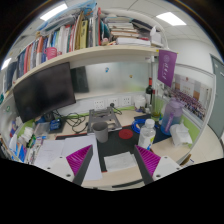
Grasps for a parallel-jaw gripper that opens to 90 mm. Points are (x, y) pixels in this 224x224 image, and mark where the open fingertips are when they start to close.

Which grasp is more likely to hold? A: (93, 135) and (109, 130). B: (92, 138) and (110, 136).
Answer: A

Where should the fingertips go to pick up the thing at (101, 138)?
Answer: [[93, 135], [109, 132]]

